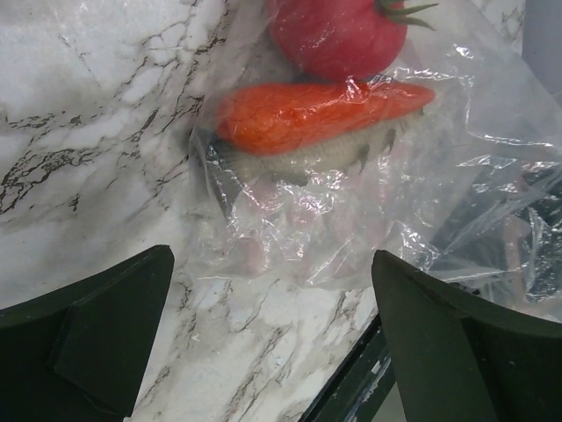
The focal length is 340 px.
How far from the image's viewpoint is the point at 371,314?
0.38 meters

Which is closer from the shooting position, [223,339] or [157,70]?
[157,70]

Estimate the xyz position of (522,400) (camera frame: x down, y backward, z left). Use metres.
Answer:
(0.032, -0.059, -0.041)

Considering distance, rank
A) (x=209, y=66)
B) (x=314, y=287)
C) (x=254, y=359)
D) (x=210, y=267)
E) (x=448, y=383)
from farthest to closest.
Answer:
(x=314, y=287), (x=254, y=359), (x=210, y=267), (x=209, y=66), (x=448, y=383)

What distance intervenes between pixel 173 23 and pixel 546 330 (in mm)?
185

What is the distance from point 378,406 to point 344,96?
421mm

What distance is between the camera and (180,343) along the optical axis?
212mm

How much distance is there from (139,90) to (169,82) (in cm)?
1.6

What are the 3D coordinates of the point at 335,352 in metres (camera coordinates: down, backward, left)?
(0.139, -0.346, -0.052)

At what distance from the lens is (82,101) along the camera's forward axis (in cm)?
14.7

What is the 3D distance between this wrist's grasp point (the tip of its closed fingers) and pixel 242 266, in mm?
87

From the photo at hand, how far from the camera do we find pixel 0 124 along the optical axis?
0.13m

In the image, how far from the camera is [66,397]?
0.08 metres

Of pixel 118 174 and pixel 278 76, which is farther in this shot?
pixel 278 76

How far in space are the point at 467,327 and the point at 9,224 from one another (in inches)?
6.56

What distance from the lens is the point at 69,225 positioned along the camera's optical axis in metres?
0.15

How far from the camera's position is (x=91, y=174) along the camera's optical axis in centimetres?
15.6

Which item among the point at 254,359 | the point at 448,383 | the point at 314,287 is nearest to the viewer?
the point at 448,383

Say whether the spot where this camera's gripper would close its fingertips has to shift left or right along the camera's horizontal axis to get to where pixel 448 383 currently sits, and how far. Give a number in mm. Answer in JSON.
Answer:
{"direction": "right", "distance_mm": 45}

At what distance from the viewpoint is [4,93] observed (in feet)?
0.42

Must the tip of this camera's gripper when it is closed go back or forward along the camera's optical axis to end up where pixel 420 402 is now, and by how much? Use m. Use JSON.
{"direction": "back", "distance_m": 0.054}

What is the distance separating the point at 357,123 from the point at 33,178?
169 mm

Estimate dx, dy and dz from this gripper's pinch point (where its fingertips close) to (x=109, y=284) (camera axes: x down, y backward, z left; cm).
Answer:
(0.1, 5.2, 4.3)

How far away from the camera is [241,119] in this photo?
173 millimetres

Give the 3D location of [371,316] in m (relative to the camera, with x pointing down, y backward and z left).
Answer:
(0.113, -0.381, -0.097)

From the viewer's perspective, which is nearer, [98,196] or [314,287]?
[98,196]

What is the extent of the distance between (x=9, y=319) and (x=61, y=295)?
20 millimetres
